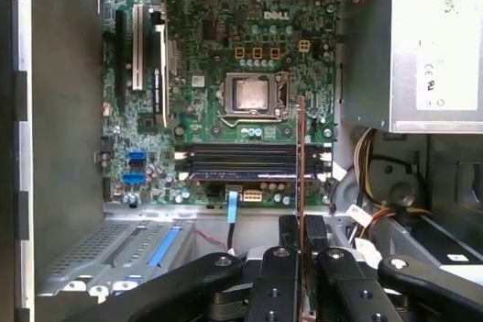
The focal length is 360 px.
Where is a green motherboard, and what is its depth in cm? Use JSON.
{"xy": [208, 68], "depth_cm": 38.2}
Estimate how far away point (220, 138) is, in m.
0.386
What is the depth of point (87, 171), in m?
0.352
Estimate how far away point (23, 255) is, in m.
0.234
